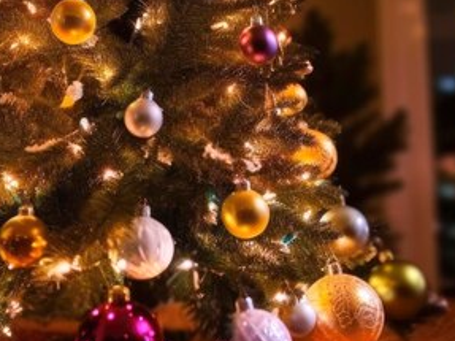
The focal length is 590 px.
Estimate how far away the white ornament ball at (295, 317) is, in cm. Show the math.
Edges: (288, 300), (310, 333)
Physical span: about 5.0 cm
Span in pixels = sqrt((310 - 288)^2 + (333 - 300)^2) = 40 px
Depth = focal length * physical span / span in pixels = 590 * 5.0 / 40 = 73.8 cm
